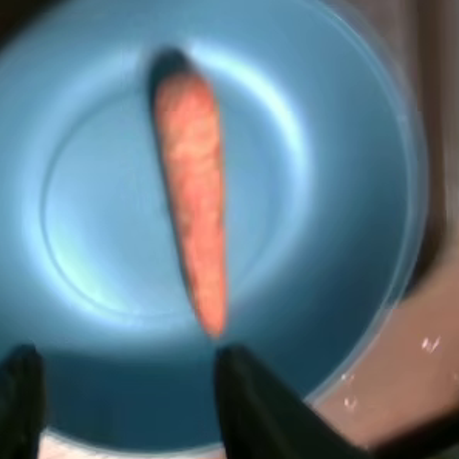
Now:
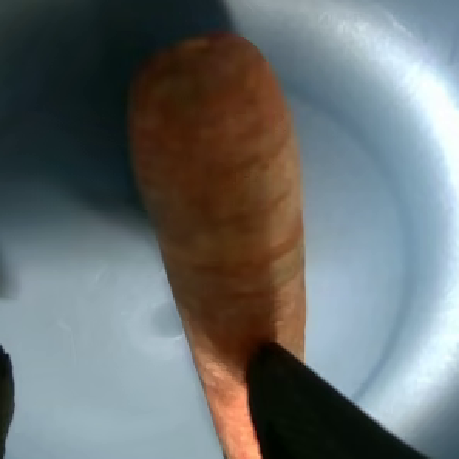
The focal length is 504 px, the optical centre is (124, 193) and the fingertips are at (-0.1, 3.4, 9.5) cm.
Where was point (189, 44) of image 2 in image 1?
[177, 74]
